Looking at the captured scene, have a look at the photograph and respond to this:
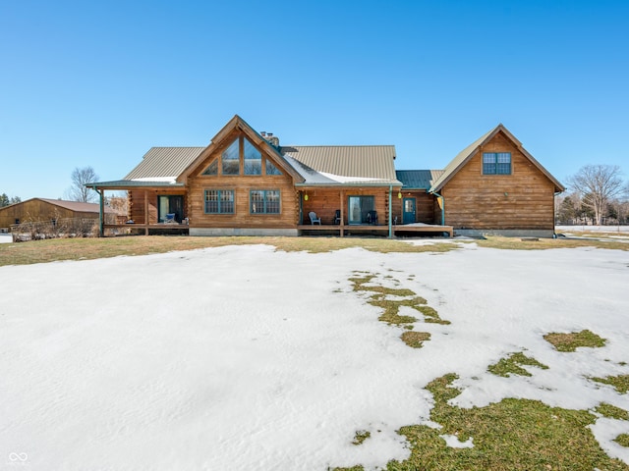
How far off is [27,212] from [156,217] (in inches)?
1139

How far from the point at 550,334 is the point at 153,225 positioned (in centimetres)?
1944

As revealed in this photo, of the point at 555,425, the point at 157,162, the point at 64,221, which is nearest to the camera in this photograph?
the point at 555,425

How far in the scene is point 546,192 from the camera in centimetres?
2009

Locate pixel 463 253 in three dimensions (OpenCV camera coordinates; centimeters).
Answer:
(482, 59, 1169)

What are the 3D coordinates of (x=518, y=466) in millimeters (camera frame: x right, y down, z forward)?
(1137, 1290, 2012)

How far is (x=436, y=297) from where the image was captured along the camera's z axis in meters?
5.68

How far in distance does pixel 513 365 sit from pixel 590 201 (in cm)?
7226

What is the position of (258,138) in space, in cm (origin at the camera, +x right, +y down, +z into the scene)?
(-291, -508, 1892)

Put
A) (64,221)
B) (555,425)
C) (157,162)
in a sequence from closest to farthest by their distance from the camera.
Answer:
1. (555,425)
2. (64,221)
3. (157,162)

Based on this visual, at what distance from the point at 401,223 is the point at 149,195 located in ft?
51.2

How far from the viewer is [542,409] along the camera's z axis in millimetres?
2559

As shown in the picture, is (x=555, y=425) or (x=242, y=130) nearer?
(x=555, y=425)

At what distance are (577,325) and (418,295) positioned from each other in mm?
2120

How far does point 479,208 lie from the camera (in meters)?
20.5

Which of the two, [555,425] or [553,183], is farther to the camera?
[553,183]

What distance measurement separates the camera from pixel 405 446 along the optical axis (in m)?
2.19

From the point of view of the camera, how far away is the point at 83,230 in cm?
1892

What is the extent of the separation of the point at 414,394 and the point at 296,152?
22498 mm

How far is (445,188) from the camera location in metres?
20.6

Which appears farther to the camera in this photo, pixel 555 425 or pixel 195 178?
pixel 195 178

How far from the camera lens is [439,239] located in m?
17.5

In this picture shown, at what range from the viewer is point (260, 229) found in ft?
64.4
